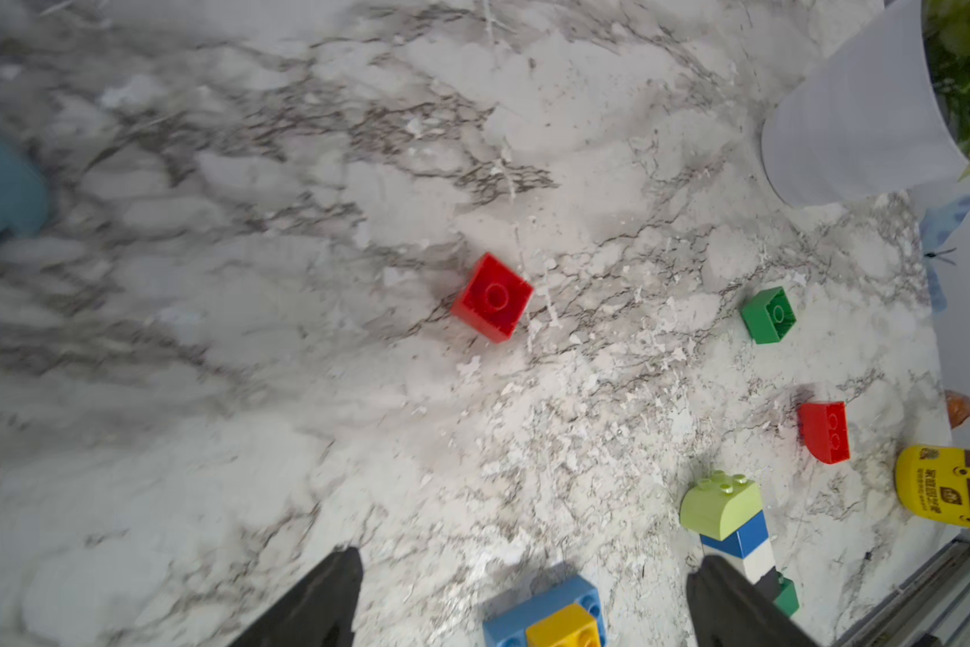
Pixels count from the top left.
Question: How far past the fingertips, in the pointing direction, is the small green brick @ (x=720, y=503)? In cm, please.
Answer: The small green brick @ (x=720, y=503) is 12.3 cm ahead.

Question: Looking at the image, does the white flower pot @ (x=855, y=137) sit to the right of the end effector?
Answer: yep

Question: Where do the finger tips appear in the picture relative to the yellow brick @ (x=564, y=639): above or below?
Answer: In the picture, the finger tips are above the yellow brick @ (x=564, y=639).

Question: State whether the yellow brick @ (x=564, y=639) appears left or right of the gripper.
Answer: Right, judging by the image.

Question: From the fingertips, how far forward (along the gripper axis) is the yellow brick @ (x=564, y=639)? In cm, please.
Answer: Something like 4.5 cm.

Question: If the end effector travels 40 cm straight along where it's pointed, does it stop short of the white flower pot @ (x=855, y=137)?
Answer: nope

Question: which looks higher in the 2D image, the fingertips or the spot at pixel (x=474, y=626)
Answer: The fingertips are higher in the 2D image.

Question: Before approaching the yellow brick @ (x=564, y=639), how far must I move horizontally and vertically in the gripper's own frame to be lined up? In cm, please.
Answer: To line the gripper up with the yellow brick @ (x=564, y=639) in its own frame, it should move 2.1 cm to the right and 11.2 cm down.

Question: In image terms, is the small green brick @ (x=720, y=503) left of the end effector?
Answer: nope

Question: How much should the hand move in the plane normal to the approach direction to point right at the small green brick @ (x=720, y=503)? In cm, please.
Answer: To center the small green brick @ (x=720, y=503) on the tool axis, the gripper moves 13.1 cm to the right and 11.1 cm down.

